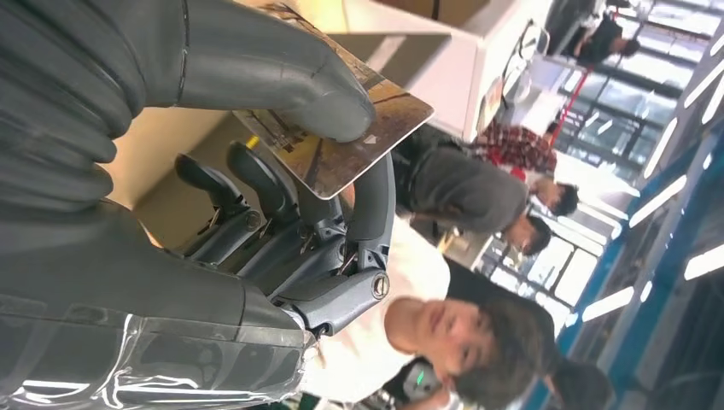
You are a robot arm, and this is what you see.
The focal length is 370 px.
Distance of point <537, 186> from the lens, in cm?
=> Depth: 190 cm.
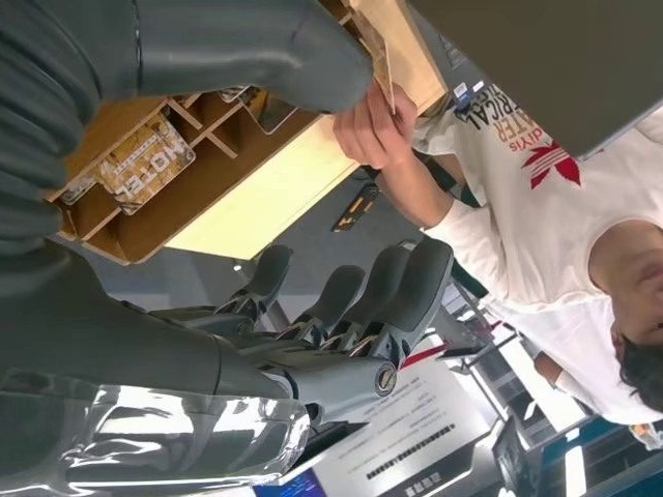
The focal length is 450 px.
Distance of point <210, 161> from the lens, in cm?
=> Depth: 27 cm.
